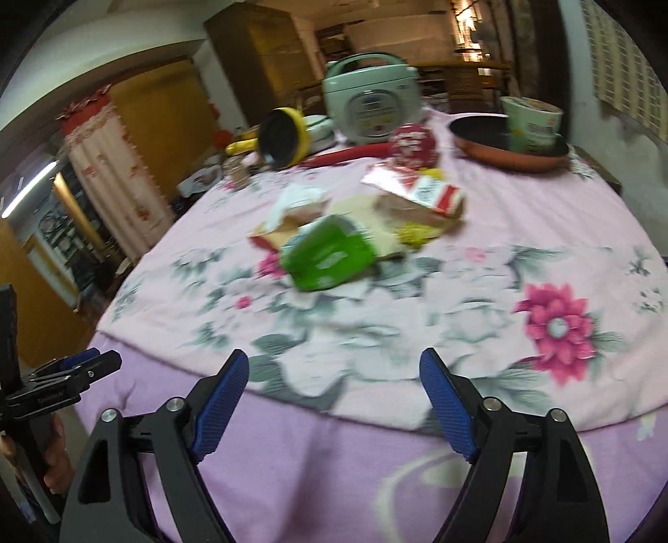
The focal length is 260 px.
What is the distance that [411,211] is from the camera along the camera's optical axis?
0.259 m

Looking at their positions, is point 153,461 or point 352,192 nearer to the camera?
point 153,461

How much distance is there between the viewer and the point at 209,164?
5.753ft

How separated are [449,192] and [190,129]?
2472 millimetres

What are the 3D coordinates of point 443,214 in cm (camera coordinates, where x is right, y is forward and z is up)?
(11.1, 24.2, 7.2)

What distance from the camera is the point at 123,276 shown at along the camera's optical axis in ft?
8.031

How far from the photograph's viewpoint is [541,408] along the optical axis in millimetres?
116

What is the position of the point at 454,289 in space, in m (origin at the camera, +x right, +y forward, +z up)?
(0.103, 0.208, -0.004)

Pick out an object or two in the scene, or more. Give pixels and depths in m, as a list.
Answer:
- green wrapper (325, 259): 0.235 m

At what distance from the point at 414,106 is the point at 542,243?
1.318 ft

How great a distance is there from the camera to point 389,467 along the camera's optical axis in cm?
13.3

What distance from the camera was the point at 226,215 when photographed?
450mm

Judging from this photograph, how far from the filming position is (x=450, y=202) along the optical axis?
239 millimetres

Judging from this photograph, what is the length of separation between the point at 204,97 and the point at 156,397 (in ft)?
9.095

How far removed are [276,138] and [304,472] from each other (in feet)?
2.081

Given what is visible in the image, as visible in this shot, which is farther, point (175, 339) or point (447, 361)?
point (175, 339)

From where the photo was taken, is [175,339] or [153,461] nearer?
[153,461]

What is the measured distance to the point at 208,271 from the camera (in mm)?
336
